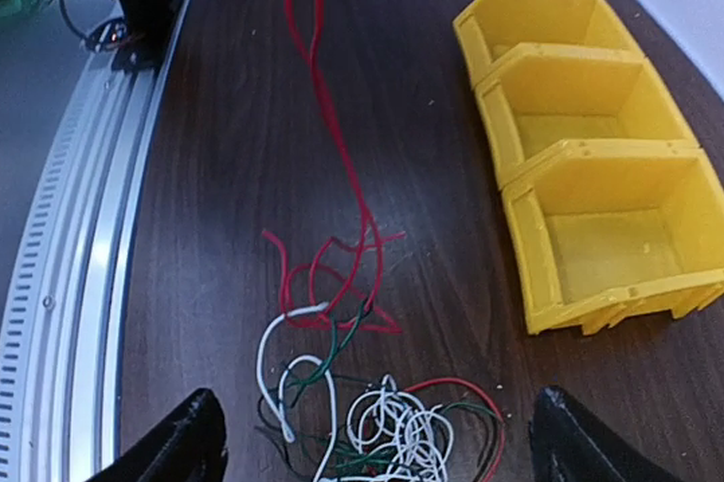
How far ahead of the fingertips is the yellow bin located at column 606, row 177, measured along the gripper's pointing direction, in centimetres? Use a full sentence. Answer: The gripper's remaining advance to be level with the yellow bin located at column 606, row 177 is 23.8 centimetres.
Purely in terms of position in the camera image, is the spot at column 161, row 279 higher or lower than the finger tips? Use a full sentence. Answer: The spot at column 161, row 279 is higher in the camera image.
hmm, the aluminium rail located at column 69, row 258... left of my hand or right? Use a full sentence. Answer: In the photo, the aluminium rail located at column 69, row 258 is found to the left of the gripper.
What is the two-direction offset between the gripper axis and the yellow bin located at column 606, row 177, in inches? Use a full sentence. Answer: The sideways and vertical offset from the gripper's axis to the yellow bin located at column 606, row 177 is 7.2 inches to the right and 1.9 inches down.
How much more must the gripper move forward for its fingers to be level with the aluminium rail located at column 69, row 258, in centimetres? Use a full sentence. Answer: The forward distance from the fingertips along the gripper's axis to the aluminium rail located at column 69, row 258 is 21.6 centimetres.
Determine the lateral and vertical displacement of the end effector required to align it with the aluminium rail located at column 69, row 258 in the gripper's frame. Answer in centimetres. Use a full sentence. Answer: Aligning the claw with the aluminium rail located at column 69, row 258 in the gripper's own frame takes 26.9 centimetres to the left and 11.7 centimetres down.
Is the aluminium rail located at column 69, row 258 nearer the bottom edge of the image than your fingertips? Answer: No.
